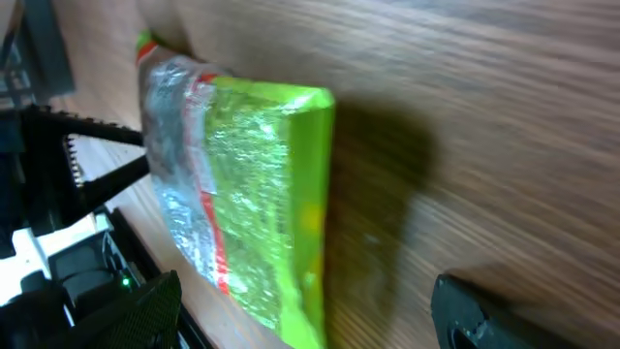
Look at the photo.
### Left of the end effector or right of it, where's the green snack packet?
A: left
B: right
A

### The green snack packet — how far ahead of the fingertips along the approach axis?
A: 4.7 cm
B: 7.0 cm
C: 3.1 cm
C

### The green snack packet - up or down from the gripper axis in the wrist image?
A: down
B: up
B

